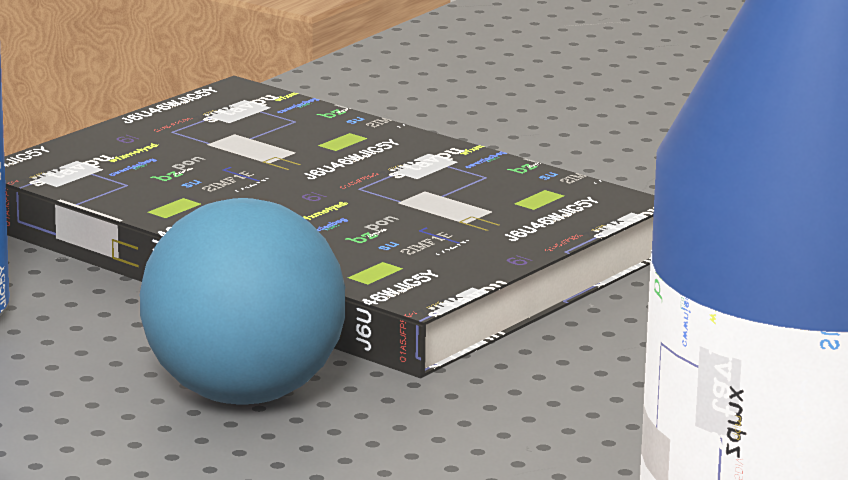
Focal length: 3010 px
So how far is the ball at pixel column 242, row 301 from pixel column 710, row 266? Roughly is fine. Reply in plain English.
That's roughly 252 mm.
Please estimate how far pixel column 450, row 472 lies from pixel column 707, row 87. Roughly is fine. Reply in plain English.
Approximately 242 mm.
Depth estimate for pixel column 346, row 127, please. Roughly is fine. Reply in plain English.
Estimated at 998 mm.
